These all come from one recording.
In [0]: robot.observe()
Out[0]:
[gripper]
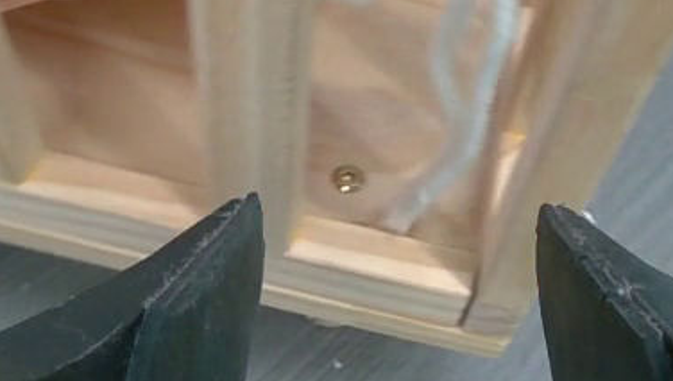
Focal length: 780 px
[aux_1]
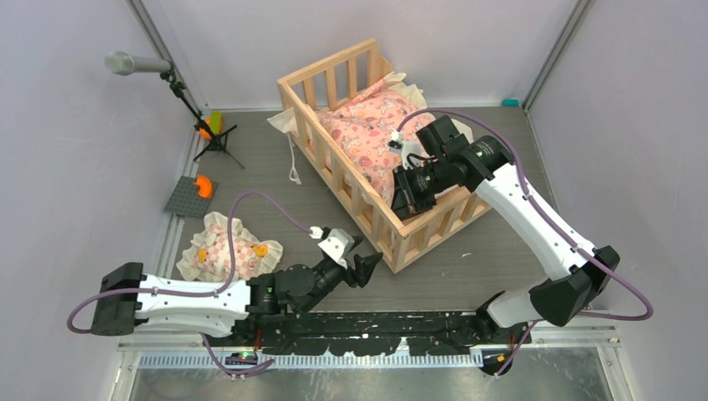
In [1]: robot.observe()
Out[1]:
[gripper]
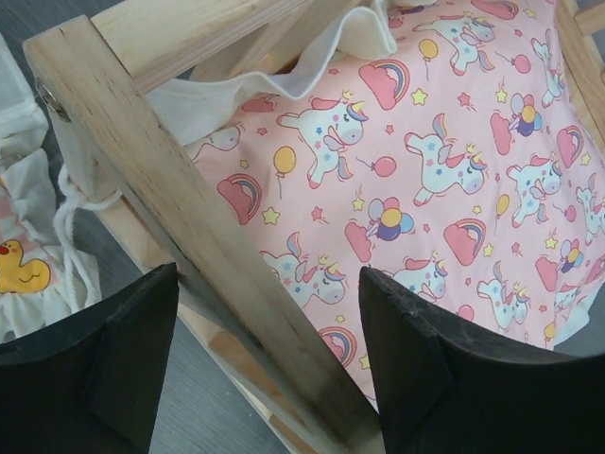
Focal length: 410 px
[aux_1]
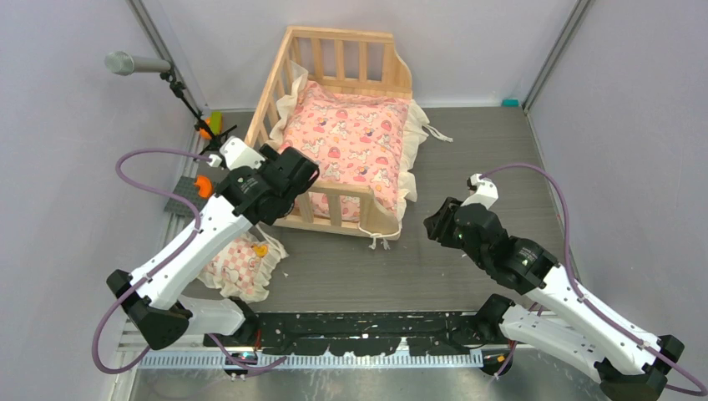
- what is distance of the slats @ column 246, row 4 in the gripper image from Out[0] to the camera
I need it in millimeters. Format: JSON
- {"result_mm": 165}
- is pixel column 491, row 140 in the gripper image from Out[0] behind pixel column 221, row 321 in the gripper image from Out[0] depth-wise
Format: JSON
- {"result": true}
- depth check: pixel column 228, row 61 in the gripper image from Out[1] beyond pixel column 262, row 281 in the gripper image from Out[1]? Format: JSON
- {"result": true}
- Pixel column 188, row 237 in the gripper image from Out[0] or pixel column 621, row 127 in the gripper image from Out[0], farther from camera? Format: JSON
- {"result": "pixel column 621, row 127 in the gripper image from Out[0]"}
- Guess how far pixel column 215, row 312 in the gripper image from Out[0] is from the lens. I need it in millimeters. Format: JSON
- {"result_mm": 117}
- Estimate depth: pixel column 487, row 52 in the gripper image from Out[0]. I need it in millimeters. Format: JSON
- {"result_mm": 168}
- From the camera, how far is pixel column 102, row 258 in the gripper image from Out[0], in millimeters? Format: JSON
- {"result_mm": 281}
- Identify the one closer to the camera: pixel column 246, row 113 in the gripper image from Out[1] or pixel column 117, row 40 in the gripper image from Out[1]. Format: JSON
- {"result": "pixel column 117, row 40 in the gripper image from Out[1]"}
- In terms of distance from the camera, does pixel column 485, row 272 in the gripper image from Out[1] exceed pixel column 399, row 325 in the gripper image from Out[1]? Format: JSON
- {"result": true}
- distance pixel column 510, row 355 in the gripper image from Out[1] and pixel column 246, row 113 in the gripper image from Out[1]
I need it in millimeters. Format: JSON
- {"result_mm": 210}
